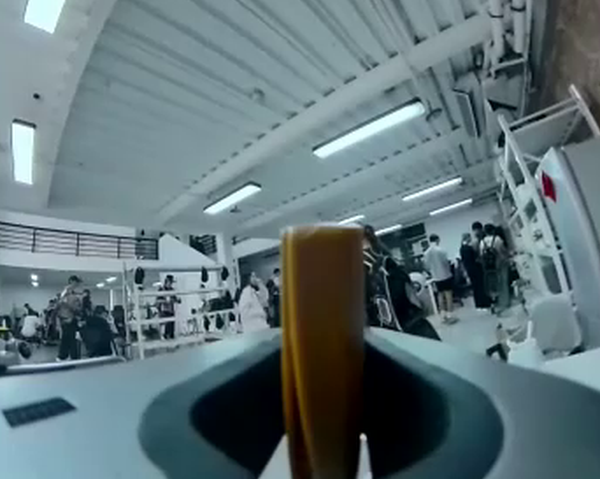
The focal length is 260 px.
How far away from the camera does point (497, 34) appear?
3.998 ft

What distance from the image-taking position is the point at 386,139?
3.426m

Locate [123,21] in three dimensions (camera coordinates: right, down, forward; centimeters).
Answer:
(-125.3, -140.5, 128.9)

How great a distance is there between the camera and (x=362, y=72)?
2112 millimetres

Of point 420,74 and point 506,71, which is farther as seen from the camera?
point 420,74

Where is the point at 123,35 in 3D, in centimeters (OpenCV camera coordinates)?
(-130.4, -137.3, 139.4)

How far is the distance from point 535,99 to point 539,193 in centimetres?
158.7

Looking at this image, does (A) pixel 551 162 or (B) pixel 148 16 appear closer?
(A) pixel 551 162

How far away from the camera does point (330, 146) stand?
2.660 metres

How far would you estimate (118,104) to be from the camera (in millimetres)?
2055

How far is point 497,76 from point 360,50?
131.0 cm

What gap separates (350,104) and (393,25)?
0.827 metres

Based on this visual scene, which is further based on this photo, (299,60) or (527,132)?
(299,60)

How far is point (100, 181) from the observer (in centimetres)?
336.5

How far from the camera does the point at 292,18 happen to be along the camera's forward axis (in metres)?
1.504

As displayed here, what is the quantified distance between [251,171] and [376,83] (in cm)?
228.7

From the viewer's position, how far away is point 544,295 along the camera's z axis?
1932 millimetres
